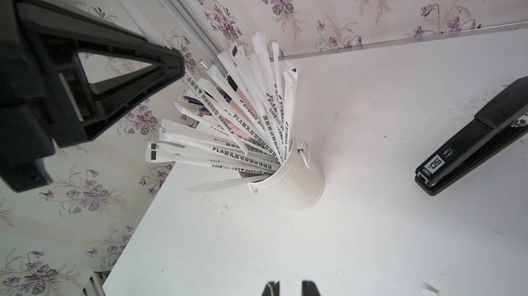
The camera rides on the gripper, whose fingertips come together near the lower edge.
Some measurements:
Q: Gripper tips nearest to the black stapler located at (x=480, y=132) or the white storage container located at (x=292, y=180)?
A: the white storage container
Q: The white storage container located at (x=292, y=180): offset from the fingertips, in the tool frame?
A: 0.7 cm right, 5.7 cm down and 19.4 cm forward
